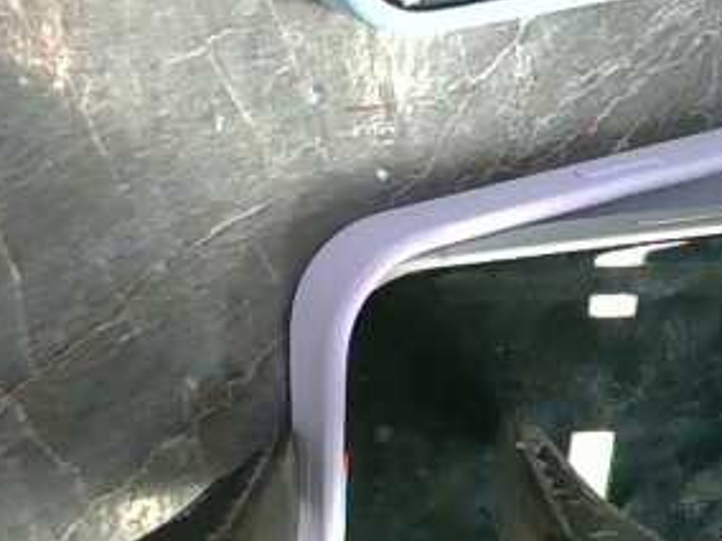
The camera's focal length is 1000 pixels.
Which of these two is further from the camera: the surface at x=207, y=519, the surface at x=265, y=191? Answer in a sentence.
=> In this photo, of the surface at x=207, y=519 and the surface at x=265, y=191, the more distant one is the surface at x=265, y=191.
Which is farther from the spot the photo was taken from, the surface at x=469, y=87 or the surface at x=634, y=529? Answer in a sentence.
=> Of the surface at x=469, y=87 and the surface at x=634, y=529, the more remote from the camera is the surface at x=469, y=87.
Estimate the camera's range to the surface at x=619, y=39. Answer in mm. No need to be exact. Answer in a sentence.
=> In camera coordinates, the surface at x=619, y=39 has a depth of 160mm.
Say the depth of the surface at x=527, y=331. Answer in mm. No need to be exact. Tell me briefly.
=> The surface at x=527, y=331 is at a depth of 145mm.
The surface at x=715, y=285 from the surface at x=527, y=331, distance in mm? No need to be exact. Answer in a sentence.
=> In the real scene, the surface at x=715, y=285 and the surface at x=527, y=331 are separated by 32mm, point to point.
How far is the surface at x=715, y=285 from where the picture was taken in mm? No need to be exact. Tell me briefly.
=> The surface at x=715, y=285 lies at roughly 151mm from the camera.
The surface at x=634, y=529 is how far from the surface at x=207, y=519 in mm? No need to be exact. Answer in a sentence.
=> Between the surface at x=207, y=519 and the surface at x=634, y=529, the distance is 45mm.
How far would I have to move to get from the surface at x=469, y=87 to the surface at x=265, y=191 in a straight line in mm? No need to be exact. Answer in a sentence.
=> The vector from the surface at x=469, y=87 to the surface at x=265, y=191 has a length of 35mm.
